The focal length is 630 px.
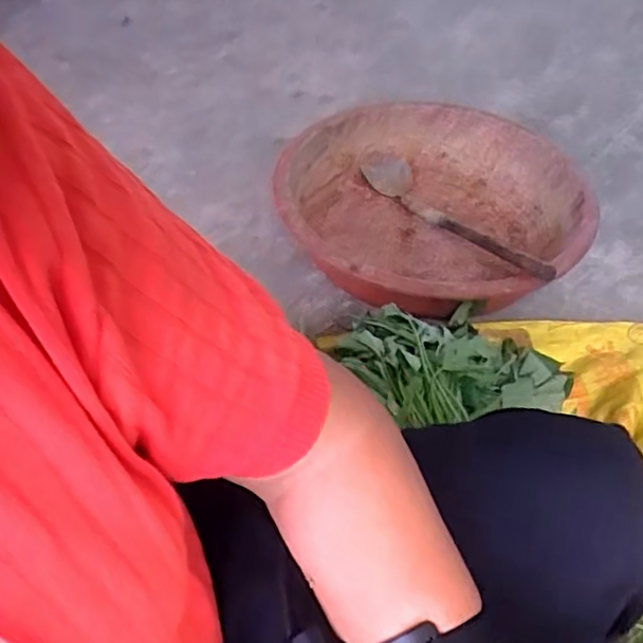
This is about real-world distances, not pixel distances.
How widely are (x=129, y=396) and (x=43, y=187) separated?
0.079 metres

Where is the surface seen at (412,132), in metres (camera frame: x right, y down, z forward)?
(0.205, -0.422, 1.402)

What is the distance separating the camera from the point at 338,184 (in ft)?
4.500

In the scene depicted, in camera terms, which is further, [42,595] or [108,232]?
[108,232]

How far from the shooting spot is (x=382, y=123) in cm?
138.1

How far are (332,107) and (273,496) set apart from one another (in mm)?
1319

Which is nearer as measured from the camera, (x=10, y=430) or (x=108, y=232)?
(x=10, y=430)

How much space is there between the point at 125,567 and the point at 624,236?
137.8 cm

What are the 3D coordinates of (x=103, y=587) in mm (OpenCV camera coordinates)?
(-76, 93, 218)

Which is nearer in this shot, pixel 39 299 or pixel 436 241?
pixel 39 299

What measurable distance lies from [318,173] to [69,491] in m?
1.234

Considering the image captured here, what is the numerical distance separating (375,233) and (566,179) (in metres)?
0.386

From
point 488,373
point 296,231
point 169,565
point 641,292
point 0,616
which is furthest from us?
point 641,292

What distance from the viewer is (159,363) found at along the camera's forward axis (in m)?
0.243

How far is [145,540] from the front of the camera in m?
0.238

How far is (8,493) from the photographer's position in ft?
0.632

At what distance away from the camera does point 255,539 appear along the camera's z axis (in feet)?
1.223

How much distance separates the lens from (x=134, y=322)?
9.16 inches

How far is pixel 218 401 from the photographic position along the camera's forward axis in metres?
0.270

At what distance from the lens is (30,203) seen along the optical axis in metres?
0.194

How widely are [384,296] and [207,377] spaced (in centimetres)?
79.1

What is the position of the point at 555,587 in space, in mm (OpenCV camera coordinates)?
(157, 178, 419)

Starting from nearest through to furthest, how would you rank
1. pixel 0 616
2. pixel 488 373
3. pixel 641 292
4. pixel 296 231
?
pixel 0 616, pixel 488 373, pixel 296 231, pixel 641 292
